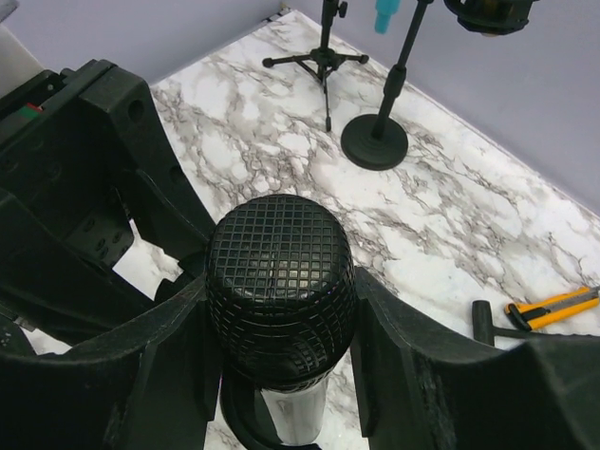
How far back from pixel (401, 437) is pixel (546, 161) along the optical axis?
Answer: 517 mm.
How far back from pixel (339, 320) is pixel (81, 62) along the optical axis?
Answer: 493 mm.
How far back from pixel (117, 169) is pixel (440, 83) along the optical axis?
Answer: 496 mm.
